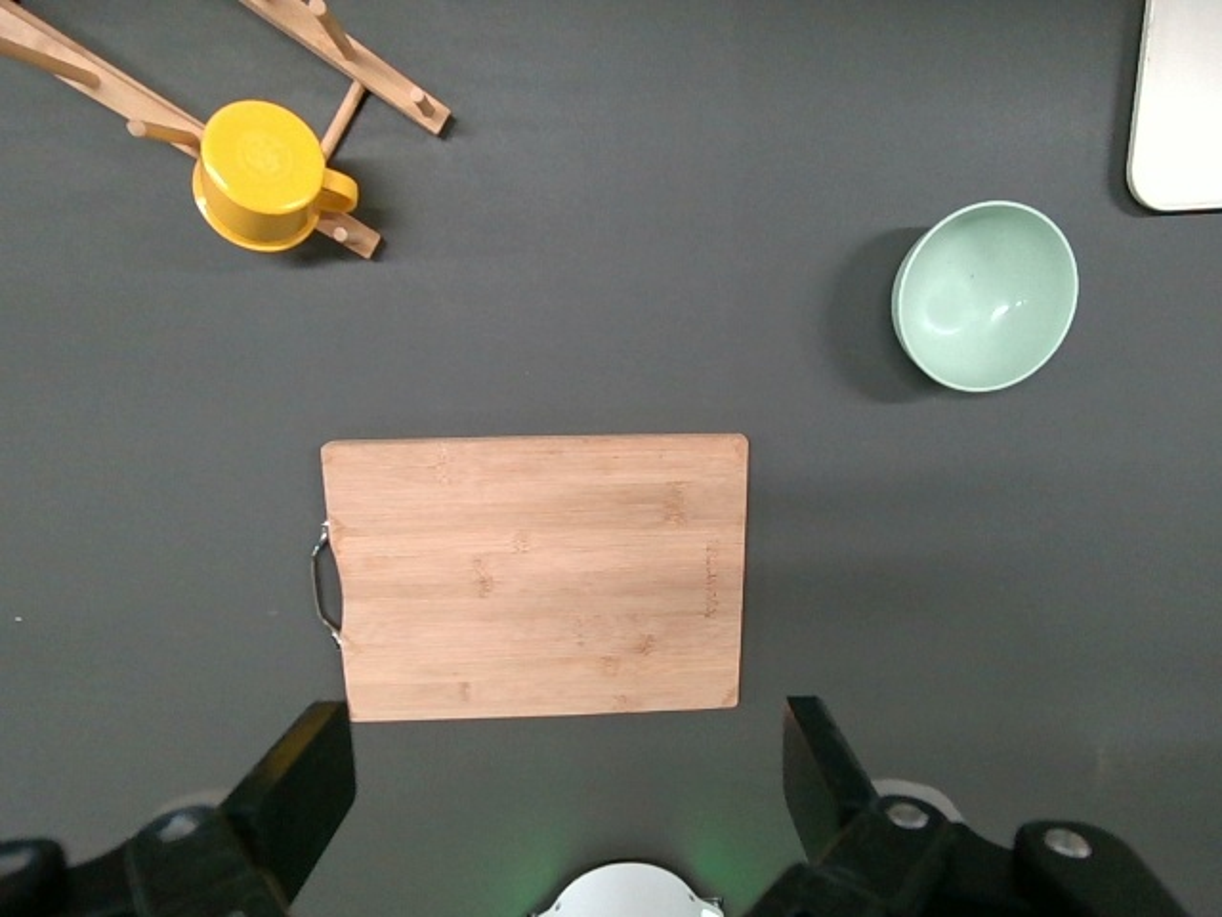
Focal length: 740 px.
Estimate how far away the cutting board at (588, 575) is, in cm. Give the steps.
True size ≈ 32.9 cm
Edge pixels: (338, 582), (742, 571)
Apparent size = √((742 − 338)² + (582 − 571)²) = 404 px
Depth = focal length × true size ÷ apparent size = 740 × 32.9 ÷ 404 = 60.3 cm
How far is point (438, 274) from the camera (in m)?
0.56
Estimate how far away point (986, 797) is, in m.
0.69
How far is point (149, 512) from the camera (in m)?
0.58
